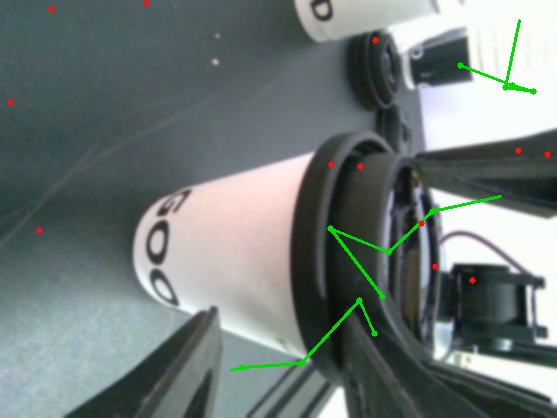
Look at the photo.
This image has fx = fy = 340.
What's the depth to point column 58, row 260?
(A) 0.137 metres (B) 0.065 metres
A
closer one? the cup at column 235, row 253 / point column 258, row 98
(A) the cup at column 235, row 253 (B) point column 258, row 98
A
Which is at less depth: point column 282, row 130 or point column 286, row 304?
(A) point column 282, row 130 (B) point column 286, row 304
B
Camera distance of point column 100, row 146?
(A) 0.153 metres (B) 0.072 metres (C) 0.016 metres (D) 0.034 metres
A
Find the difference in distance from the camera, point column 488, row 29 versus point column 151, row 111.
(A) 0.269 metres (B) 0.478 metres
A
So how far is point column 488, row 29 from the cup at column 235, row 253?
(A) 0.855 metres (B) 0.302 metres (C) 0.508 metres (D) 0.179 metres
C
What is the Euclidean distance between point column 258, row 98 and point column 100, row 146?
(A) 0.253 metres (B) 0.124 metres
B
